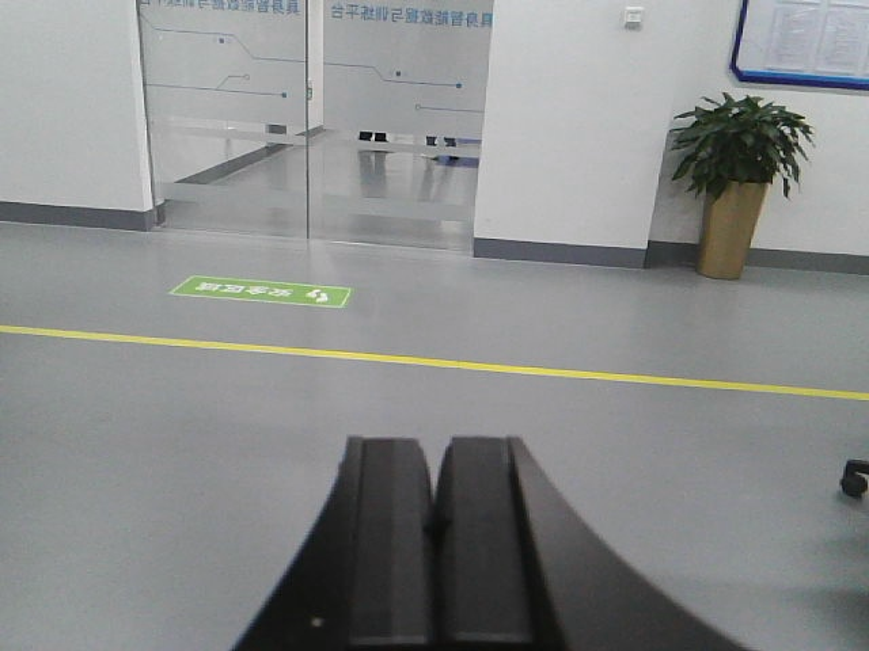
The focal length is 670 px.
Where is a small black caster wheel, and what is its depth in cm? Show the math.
Location: (853, 482)
Edges: (854, 460), (854, 498)
Apparent span = 498 - 460 = 38 px
Real span ≈ 9.9 cm
Depth = focal length * real span / apparent span = 670 * 9.9 / 38 = 174.6 cm
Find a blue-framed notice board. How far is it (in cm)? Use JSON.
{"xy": [801, 41], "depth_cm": 336.0}
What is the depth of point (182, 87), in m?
3.479
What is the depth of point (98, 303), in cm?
266.1
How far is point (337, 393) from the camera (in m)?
2.050
